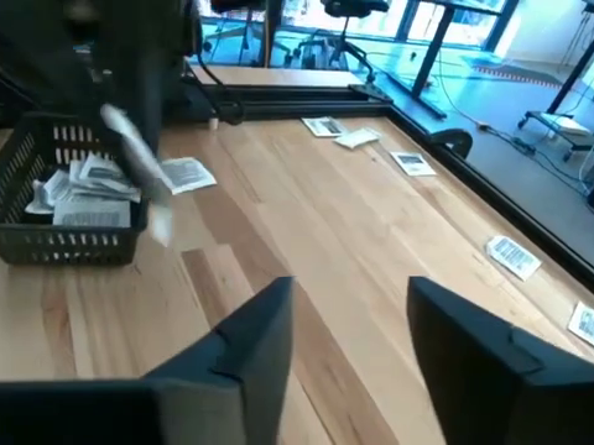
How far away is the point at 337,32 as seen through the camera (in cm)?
339.2

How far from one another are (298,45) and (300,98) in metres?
2.62

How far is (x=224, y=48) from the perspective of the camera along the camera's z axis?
8.642 feet

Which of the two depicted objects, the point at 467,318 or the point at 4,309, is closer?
the point at 467,318

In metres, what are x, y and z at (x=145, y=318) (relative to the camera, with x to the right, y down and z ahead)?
(-0.111, 0.071, 0.301)

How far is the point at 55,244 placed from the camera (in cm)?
29.5

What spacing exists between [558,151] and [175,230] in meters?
3.58

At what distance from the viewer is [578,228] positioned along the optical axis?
7.662 feet

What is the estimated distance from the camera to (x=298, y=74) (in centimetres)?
72.5

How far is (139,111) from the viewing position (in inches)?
6.62

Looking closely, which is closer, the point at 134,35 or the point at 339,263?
the point at 134,35

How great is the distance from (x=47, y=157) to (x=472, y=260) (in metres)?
0.45

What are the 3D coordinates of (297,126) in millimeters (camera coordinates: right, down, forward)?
(2, -139, 584)

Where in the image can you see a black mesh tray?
(66, 246)

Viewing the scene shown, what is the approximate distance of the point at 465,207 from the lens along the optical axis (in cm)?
51.4

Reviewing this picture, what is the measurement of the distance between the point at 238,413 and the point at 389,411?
0.26 m

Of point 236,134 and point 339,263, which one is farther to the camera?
point 236,134

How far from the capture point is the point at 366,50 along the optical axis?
3.76 m
